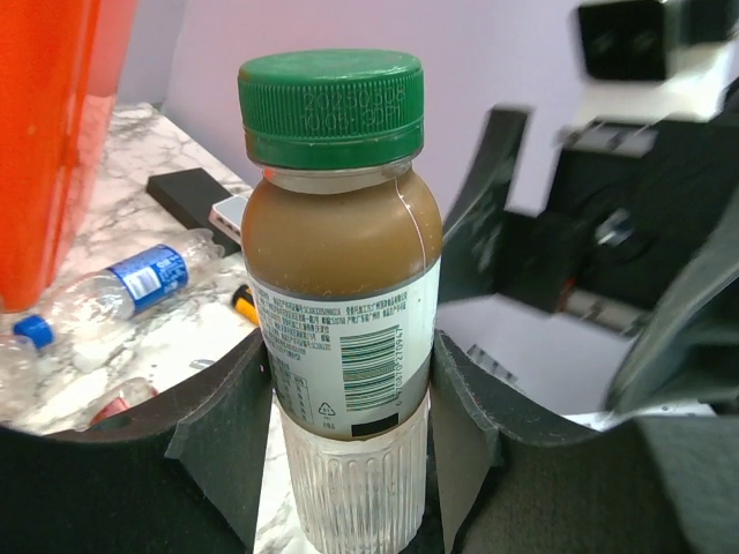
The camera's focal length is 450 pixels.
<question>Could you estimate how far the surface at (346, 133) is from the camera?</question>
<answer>approximately 3 inches</answer>
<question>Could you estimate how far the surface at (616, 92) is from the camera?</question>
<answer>approximately 8 inches</answer>
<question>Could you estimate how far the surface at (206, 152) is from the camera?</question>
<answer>approximately 32 inches</answer>
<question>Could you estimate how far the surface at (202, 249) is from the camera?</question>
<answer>approximately 22 inches</answer>
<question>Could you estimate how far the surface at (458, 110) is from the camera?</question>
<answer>approximately 25 inches</answer>
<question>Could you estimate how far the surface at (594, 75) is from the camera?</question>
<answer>approximately 8 inches</answer>
